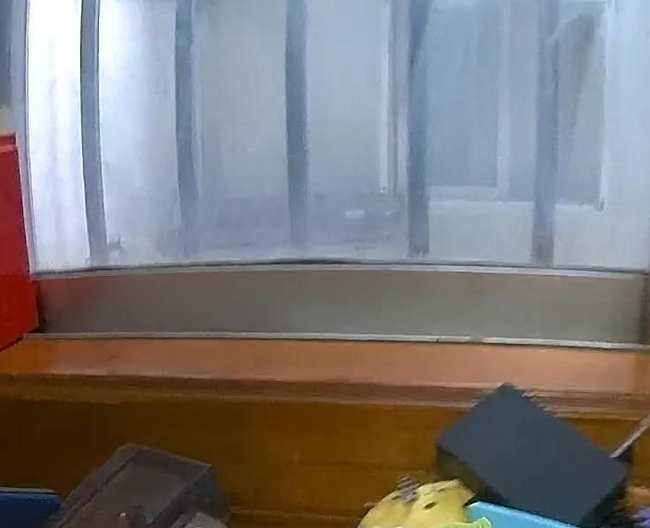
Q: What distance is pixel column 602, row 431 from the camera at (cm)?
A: Approximately 35.6 centimetres
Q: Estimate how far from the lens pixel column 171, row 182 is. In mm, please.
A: Approximately 685 millimetres
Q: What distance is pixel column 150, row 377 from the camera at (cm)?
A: Approximately 45.5 centimetres
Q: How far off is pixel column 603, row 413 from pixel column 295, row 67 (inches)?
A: Approximately 17.1 inches
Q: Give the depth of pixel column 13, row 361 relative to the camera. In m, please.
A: Approximately 0.523 metres
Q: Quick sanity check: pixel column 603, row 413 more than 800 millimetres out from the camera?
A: No
